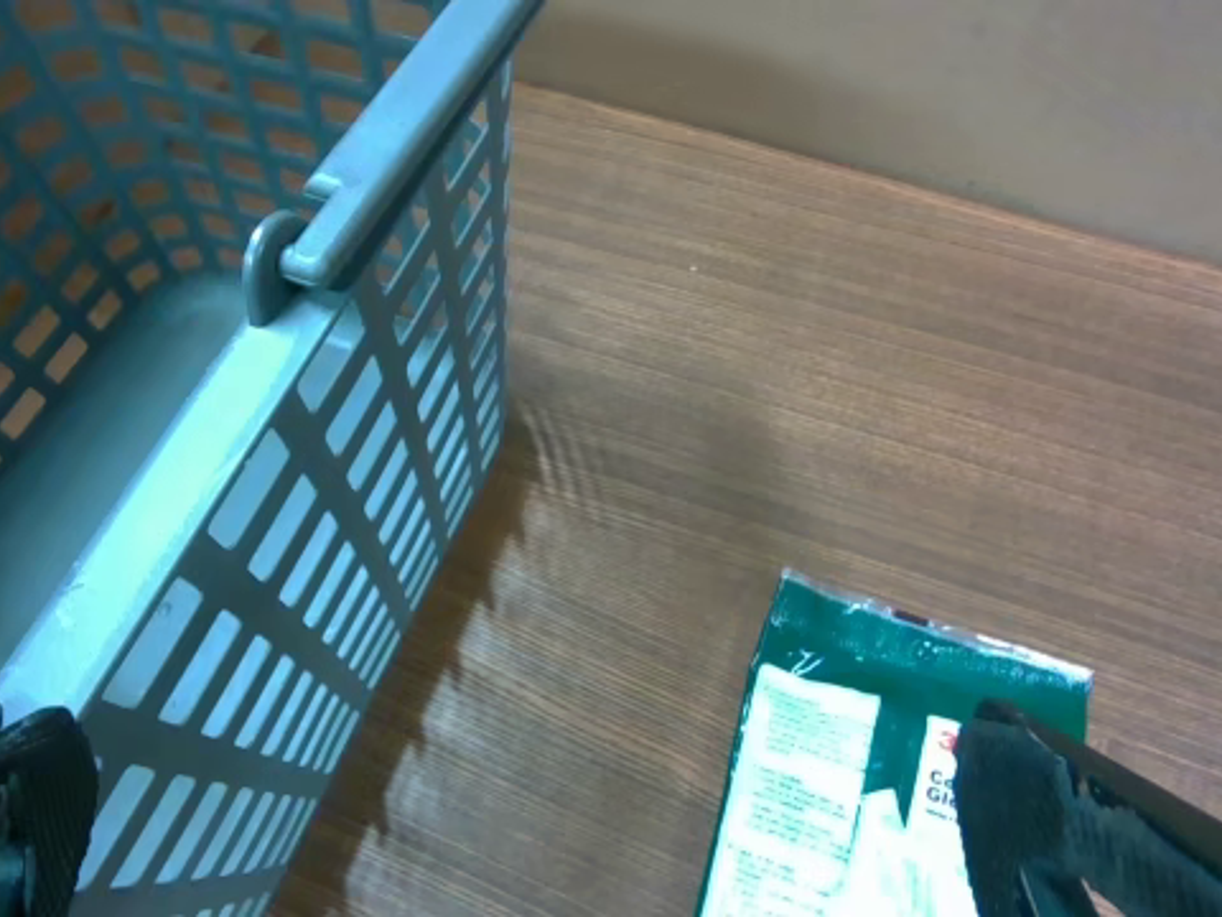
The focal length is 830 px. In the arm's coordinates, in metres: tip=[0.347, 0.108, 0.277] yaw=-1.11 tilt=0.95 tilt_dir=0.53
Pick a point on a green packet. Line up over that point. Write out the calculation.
Green packet: pixel (871, 678)
Spot straight below the gripper: (589, 863)
Error right in the picture: about 0.125 m
Error up in the picture: about 0.073 m
Picture right, in the arm's axes = (cos(yaw), sin(yaw)) = (cos(-1.11), sin(-1.11)) = (0.445, -0.896)
Picture up, in the arm's axes = (-sin(yaw), cos(yaw)) = (0.896, 0.445)
Move = error right * picture right + error up * picture up = 0.125 * (0.445, -0.896) + 0.073 * (0.896, 0.445) = (0.121, -0.080) m
Goal = tip + move = (0.347, 0.108) + (0.121, -0.080) = (0.468, 0.028) m
Distance to move = sqrt(0.121^2 + (-0.080)^2) = 0.145 m
Lined up to begin with (within 0.02 m)? 0.145 >= 0.02, so no
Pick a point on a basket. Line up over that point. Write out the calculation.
Basket: pixel (108, 266)
Spot straight below the gripper: (589, 863)
Error right in the picture: about -0.250 m
Error up in the picture: about 0.288 m
Picture right, in the arm's axes = (cos(yaw), sin(yaw)) = (cos(-1.11), sin(-1.11)) = (0.445, -0.896)
Picture up, in the arm's axes = (-sin(yaw), cos(yaw)) = (0.896, 0.445)
Move = error right * picture right + error up * picture up = -0.250 * (0.445, -0.896) + 0.288 * (0.896, 0.445) = (0.147, 0.352) m
Goal = tip + move = (0.347, 0.108) + (0.147, 0.352) = (0.494, 0.460) m
Distance to move = sqrt(0.147^2 + 0.352^2) = 0.381 m
Lined up to begin with (within 0.02 m)? 0.381 >= 0.02, so no
